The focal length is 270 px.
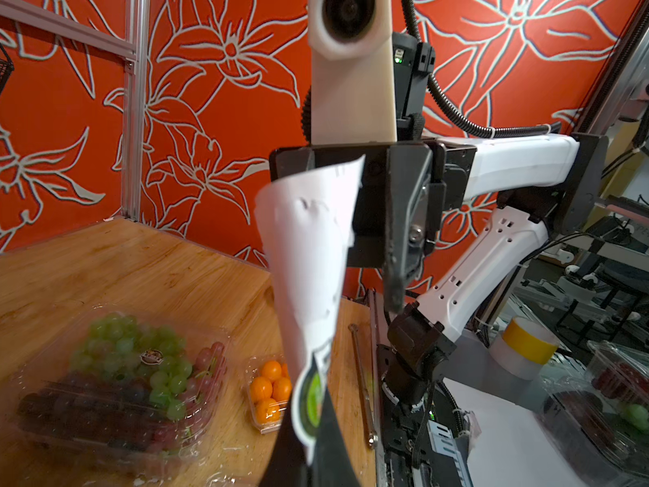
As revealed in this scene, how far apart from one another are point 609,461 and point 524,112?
1.908ft

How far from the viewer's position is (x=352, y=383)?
1.543ft

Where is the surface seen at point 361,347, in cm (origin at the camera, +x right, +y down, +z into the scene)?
(7.2, 19.4, 56.1)

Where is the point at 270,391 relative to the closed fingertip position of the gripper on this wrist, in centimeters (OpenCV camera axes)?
(-6.9, 14.3, 27.9)

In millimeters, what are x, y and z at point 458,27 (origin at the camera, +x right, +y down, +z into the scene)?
(274, -419, 573)

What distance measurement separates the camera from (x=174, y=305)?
49.2 centimetres

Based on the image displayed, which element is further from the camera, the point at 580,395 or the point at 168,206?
the point at 168,206

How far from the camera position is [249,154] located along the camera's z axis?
71.0 cm

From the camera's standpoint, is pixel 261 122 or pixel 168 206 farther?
pixel 168 206

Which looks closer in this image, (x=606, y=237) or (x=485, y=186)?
(x=485, y=186)

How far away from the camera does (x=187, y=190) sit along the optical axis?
0.759 m

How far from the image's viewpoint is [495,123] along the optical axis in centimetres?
62.2

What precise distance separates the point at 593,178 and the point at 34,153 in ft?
3.042

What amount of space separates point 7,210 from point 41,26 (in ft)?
1.046

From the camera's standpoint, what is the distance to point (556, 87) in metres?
0.590

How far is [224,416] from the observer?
35.4 centimetres

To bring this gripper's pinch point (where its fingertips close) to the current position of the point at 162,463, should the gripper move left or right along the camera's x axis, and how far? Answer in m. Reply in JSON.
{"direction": "left", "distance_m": 0.155}

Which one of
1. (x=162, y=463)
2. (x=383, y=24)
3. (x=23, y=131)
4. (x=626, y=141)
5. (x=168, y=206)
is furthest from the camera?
(x=168, y=206)

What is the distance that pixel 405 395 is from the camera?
0.448 meters

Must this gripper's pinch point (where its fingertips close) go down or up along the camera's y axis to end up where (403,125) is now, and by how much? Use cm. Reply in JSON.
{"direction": "up", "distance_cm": 14.0}

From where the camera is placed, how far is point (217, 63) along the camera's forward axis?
0.648 m

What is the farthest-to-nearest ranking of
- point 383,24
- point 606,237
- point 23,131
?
1. point 606,237
2. point 23,131
3. point 383,24

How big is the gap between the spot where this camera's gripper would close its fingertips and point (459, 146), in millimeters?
250

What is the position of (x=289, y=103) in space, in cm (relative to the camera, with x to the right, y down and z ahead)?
(-8.7, -32.4, 66.0)

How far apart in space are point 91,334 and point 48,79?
507 millimetres

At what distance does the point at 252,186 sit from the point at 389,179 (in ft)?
2.158

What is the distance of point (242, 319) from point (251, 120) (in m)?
0.464
